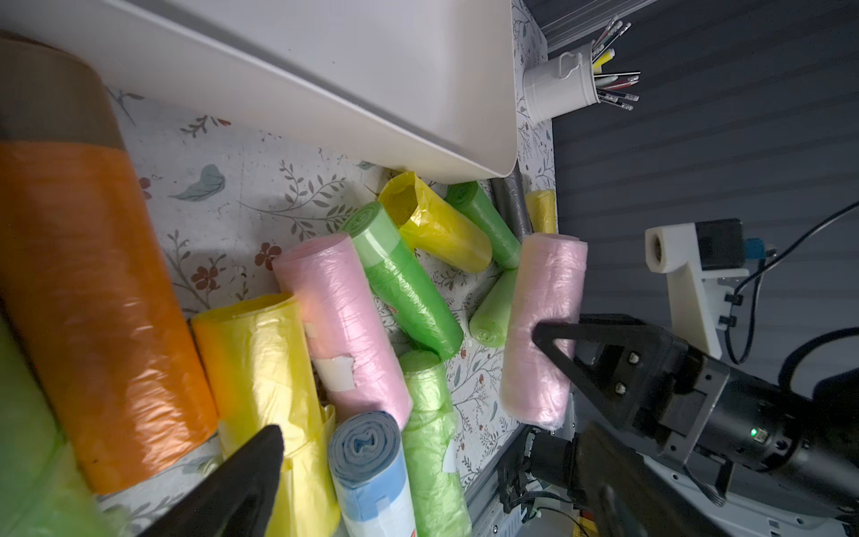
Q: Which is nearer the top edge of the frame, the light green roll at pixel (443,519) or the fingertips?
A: the fingertips
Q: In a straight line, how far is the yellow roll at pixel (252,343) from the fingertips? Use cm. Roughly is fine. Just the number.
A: 9
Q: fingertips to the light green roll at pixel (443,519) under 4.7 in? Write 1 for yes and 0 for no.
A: 0
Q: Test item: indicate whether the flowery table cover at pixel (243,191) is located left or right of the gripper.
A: left
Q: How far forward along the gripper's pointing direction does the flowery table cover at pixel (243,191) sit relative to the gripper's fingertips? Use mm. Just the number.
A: 118
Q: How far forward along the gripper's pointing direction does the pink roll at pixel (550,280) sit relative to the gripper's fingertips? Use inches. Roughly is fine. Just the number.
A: 5
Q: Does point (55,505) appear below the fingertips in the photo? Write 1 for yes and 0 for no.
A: 1
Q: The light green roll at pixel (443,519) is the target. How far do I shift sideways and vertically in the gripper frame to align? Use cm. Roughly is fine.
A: right 1, down 19
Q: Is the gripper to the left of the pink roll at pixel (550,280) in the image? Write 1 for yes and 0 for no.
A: 1
